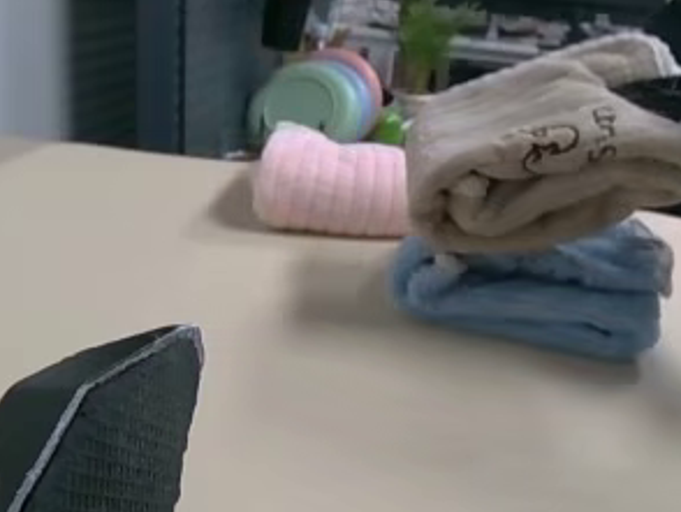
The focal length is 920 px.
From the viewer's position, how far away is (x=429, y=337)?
1.487 ft

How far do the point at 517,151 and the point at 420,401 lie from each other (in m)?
0.127

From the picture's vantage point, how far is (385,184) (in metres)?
0.611

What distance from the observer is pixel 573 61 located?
0.477 meters

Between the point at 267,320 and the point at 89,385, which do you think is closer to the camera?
the point at 89,385

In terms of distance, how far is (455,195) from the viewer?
439 millimetres

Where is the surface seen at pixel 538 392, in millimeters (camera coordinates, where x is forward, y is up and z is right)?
(401, -61, 89)

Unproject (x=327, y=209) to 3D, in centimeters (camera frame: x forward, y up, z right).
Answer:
(60.7, 3.0, -0.7)

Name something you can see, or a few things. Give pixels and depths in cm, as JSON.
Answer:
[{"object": "towel", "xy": [554, 144], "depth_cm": 41.7}]

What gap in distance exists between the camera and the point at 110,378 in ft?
0.266

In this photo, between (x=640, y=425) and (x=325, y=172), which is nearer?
(x=640, y=425)

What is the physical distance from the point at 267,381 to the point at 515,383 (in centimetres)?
11.1

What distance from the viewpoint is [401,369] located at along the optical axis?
414mm

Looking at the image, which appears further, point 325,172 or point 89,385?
point 325,172

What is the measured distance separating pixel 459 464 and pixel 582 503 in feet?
0.155

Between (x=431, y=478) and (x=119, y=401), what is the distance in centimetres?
25.6

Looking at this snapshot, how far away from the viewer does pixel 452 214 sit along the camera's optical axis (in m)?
0.445

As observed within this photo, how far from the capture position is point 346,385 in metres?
0.394
